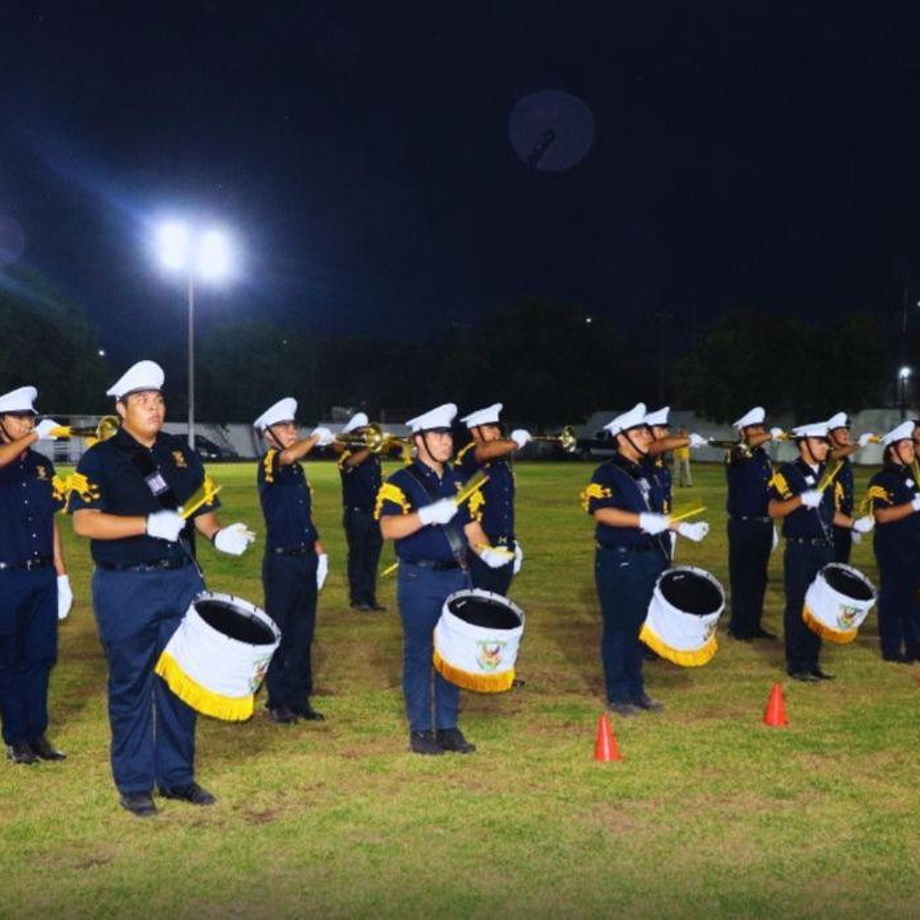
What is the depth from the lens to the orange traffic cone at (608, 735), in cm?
741.8
